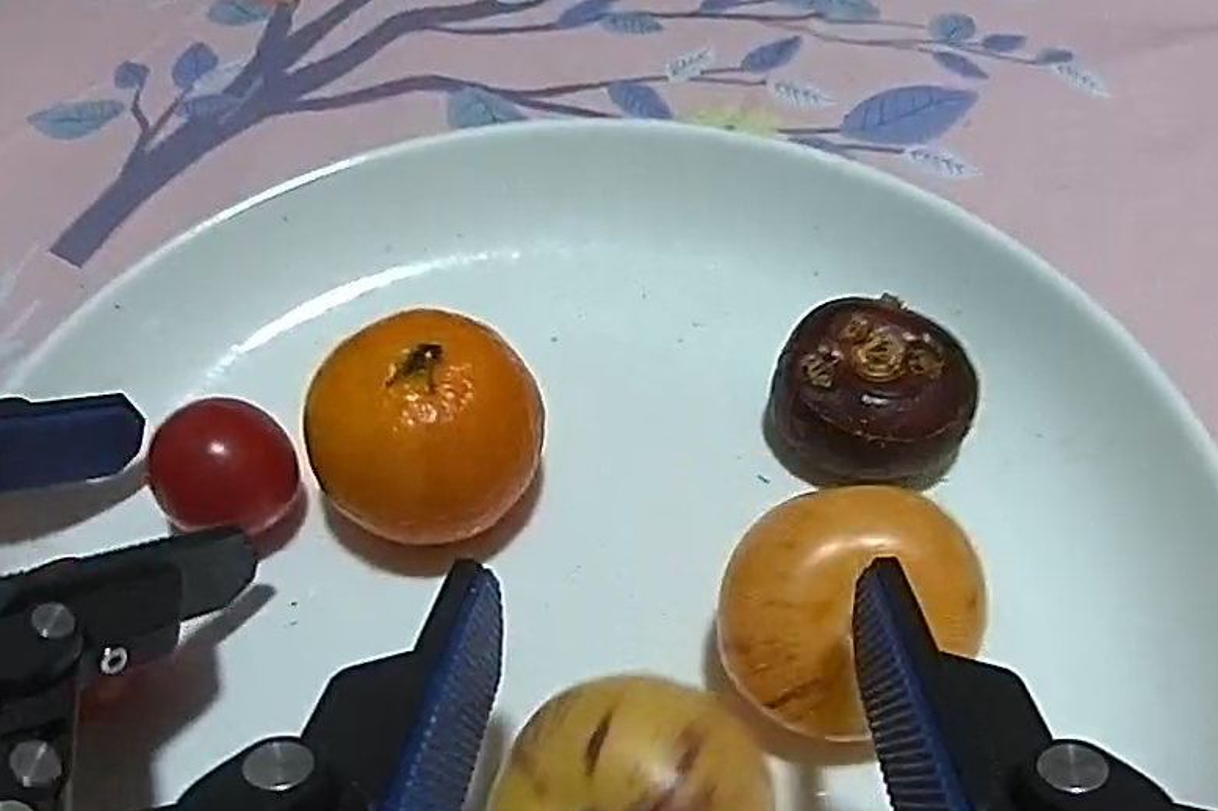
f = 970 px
To guard the red tomato at column 218, row 464 against a sideways collision with the orange-yellow fruit at column 426, row 414, on which side of the red tomato at column 218, row 464 should a bumper go, right or left?
=> right
If a pan meant to centre the orange-yellow fruit at column 426, row 414 went the right way but far too far, which edge of the view would the orange-yellow fruit at column 426, row 414 drift toward, left or right?
=> right
